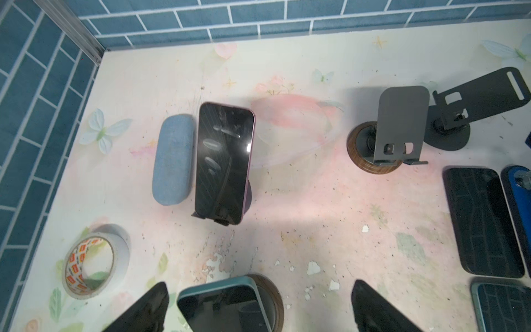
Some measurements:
Prompt: Is 'go right' good advice for getting the gripper to the pink-edged phone at (224,164), judging by the camera view?
Response: no

Prompt: If a lamp at the camera lit two equally pale objects, which would get less light, the teal-edged phone at (227,307) or the pink-edged phone at (224,164)?
Response: the pink-edged phone

